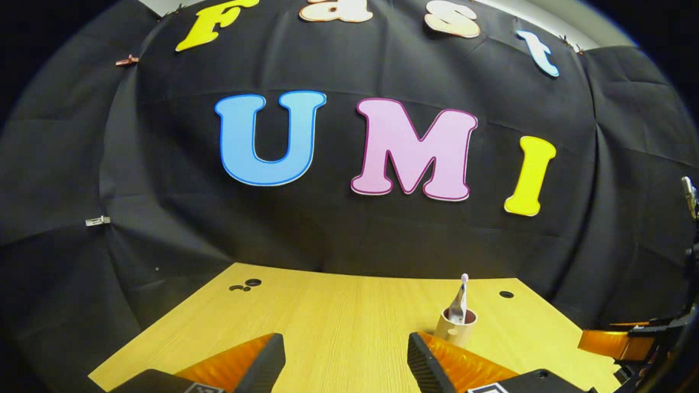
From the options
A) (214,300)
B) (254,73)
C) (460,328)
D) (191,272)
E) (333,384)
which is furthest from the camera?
(191,272)

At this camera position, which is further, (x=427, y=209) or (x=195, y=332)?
(x=427, y=209)

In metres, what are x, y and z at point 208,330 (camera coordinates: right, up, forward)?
(-0.308, -0.312, 0.385)

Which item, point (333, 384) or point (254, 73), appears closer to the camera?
point (333, 384)

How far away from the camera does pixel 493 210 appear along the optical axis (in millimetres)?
653

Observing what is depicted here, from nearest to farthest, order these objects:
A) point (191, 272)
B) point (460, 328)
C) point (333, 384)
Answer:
point (333, 384), point (460, 328), point (191, 272)

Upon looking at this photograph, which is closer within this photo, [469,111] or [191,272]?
[469,111]

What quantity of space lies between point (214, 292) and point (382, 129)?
2.205 ft

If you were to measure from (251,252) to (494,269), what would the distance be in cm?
82.7

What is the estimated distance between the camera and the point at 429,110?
1.959ft

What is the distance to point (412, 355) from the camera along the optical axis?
0.371 feet

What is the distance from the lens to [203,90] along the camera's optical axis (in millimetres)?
582

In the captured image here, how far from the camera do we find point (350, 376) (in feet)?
1.022

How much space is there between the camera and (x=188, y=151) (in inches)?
24.52

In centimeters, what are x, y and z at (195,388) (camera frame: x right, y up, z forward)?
(-6.0, -7.8, 5.0)

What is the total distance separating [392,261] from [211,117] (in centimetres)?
73.3

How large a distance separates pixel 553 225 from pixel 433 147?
0.559 metres

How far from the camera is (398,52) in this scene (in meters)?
0.566

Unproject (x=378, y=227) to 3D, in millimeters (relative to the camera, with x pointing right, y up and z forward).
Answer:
(82, -98, 688)

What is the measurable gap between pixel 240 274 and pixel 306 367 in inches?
17.62

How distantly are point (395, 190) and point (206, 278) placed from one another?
698 mm

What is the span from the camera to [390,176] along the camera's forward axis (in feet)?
2.130

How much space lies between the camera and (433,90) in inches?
22.91
